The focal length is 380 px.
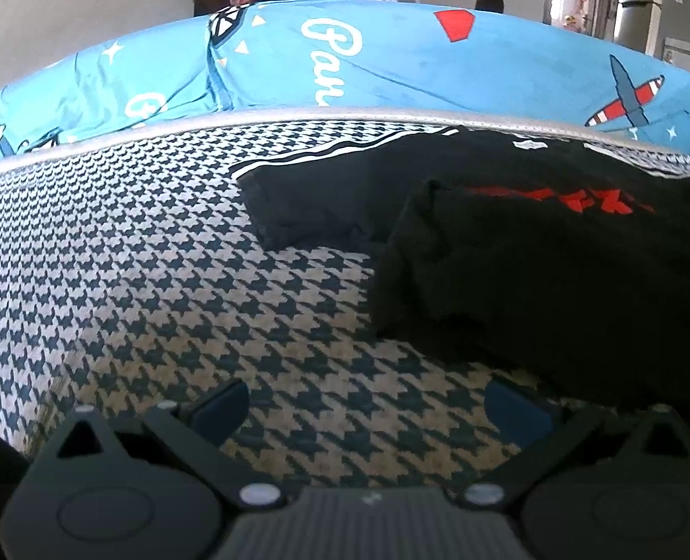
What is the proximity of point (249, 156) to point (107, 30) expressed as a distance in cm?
152.1

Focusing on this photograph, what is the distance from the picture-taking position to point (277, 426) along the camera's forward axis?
0.551 feet

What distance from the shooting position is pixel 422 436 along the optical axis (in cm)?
16.0

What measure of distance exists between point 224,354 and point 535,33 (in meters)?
0.575

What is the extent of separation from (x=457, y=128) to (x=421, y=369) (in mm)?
325

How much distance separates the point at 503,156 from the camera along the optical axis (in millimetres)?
358

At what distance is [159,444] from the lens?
7.7 cm

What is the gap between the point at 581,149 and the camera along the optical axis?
1.264 feet

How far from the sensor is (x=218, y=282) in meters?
0.250

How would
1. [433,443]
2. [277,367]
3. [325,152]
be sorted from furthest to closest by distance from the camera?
[325,152] > [277,367] > [433,443]

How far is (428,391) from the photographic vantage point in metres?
0.179

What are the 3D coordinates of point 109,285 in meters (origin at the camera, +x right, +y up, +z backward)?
(-0.185, -0.003, -0.254)

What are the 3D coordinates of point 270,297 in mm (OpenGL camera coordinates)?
(-47, -11, -238)

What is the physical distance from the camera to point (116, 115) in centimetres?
48.5

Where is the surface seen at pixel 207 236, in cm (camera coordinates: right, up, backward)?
(-11.1, 3.5, -29.2)

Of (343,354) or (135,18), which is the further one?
(135,18)

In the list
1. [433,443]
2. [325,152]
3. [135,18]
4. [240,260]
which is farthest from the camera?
[135,18]

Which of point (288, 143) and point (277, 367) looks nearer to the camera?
point (277, 367)

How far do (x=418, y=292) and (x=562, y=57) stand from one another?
50.3 cm

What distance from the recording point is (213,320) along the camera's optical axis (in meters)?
0.223

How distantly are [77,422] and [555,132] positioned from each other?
57.7 centimetres

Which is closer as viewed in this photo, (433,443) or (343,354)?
(433,443)

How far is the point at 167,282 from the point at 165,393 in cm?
9.7
